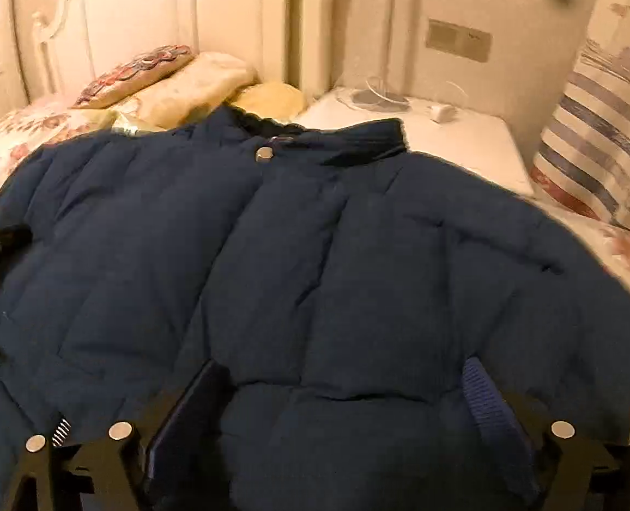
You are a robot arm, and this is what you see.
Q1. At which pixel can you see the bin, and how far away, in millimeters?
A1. bin not found

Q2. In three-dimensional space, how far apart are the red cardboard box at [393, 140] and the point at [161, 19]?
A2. not in this picture

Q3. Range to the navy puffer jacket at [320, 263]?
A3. 141 mm

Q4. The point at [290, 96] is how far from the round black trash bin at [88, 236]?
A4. no round black trash bin visible

